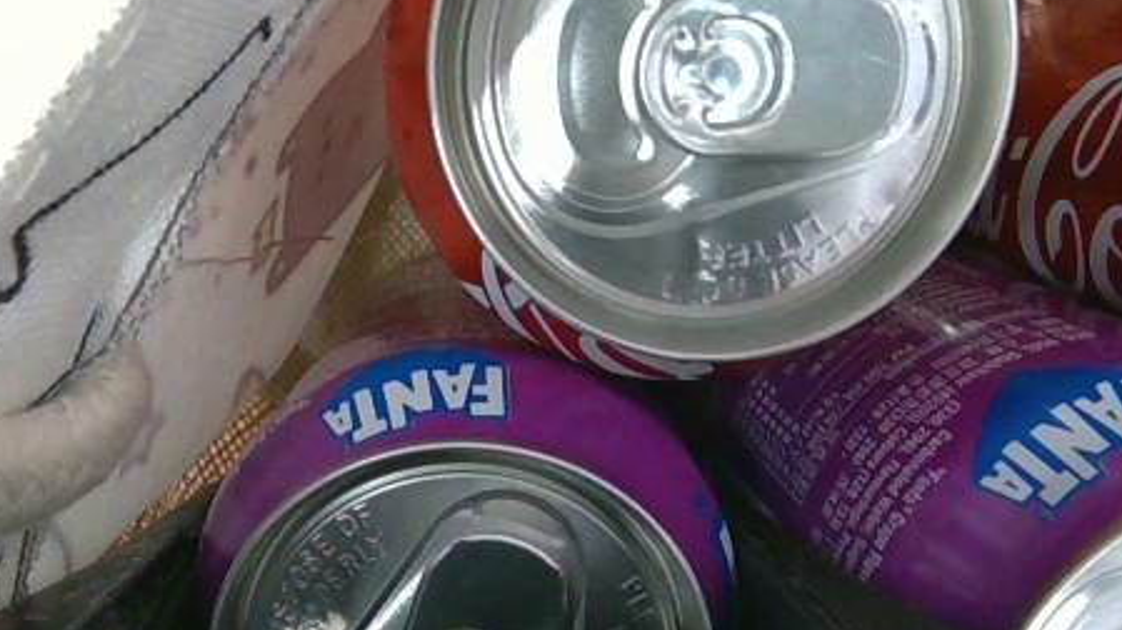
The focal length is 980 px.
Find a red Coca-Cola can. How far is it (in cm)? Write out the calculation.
Pixel: (705, 23)
Edge pixels: (388, 68), (1013, 68)
Apparent size = 1013 - 388 = 625 px
Actual size: about 5.8 cm
Depth = focal length * actual size / apparent size = 980 * 5.8 / 625 = 9.1 cm
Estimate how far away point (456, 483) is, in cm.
9.8
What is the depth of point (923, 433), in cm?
10.4
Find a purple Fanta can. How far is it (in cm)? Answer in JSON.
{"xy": [466, 553], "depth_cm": 9.8}
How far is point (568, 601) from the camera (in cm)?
10.0
